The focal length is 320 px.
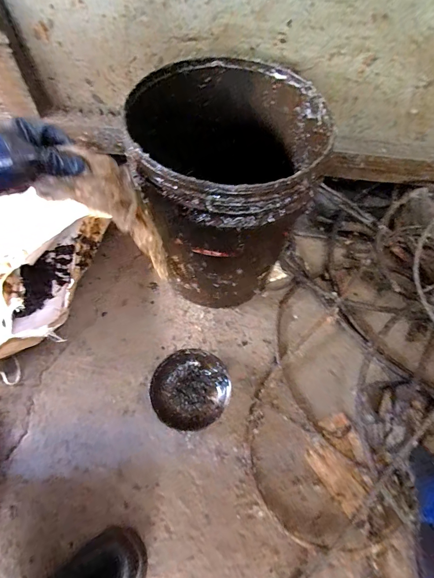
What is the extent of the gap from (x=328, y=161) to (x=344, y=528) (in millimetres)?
737

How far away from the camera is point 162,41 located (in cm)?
61.8

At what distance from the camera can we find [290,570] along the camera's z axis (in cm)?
50.5

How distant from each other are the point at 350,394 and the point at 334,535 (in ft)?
0.788

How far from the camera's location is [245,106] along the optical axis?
579 millimetres

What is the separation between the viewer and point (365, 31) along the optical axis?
57.4 centimetres

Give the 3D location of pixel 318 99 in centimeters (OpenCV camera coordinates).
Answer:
(15.5, -28.9, 48.7)

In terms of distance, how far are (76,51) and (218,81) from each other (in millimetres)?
326

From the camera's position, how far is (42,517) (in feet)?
1.727

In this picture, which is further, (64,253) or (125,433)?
(64,253)

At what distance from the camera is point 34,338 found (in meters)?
0.585

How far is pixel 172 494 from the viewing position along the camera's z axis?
1.787 ft

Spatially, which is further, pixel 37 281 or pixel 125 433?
pixel 37 281

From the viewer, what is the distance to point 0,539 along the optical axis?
51.5 cm

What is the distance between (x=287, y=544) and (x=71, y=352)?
52.4cm

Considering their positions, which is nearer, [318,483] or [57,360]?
[318,483]

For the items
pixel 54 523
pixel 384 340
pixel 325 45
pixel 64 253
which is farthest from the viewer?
pixel 64 253

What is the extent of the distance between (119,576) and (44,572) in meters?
0.135

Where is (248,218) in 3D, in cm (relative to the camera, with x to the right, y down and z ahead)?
(4.2, -9.5, 43.0)

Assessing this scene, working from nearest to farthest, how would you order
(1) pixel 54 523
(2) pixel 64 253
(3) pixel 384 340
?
1. (1) pixel 54 523
2. (3) pixel 384 340
3. (2) pixel 64 253

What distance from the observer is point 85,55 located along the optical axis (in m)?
0.656

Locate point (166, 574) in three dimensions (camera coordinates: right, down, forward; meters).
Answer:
(-0.078, 0.444, 0.496)

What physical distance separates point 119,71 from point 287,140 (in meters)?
0.405
